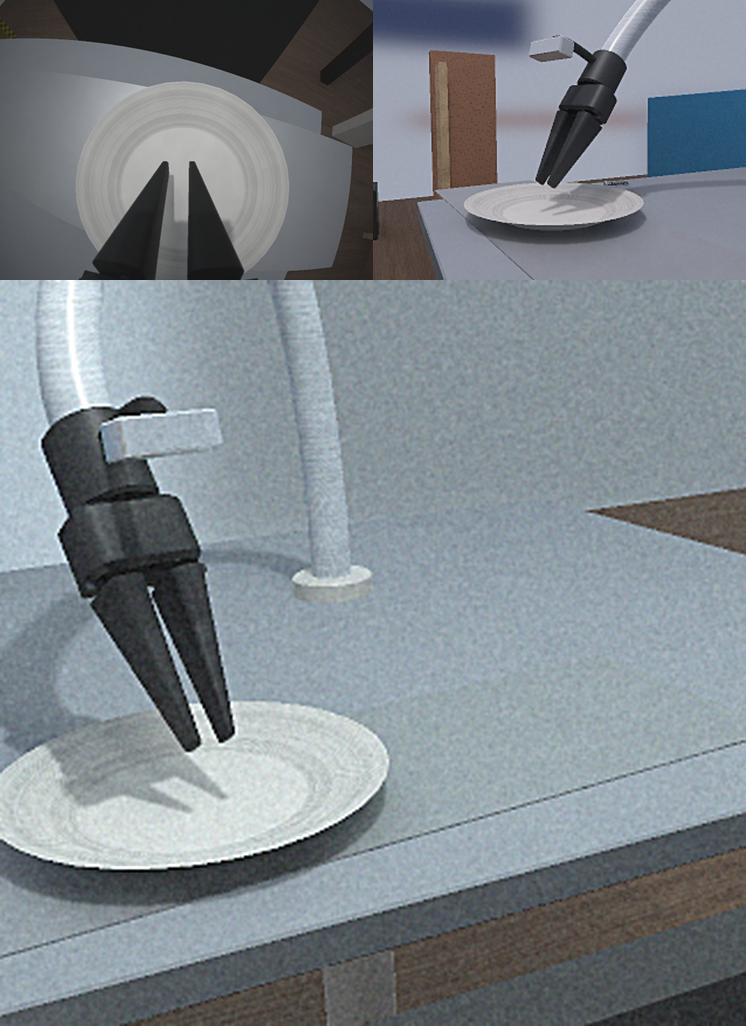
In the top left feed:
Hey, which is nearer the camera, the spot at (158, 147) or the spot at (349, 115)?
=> The spot at (158, 147).
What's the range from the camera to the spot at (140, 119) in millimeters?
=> Approximately 229 mm.
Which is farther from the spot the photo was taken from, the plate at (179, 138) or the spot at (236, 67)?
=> The spot at (236, 67).
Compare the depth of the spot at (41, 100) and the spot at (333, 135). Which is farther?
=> The spot at (333, 135).
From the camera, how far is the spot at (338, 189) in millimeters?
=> Approximately 227 mm.
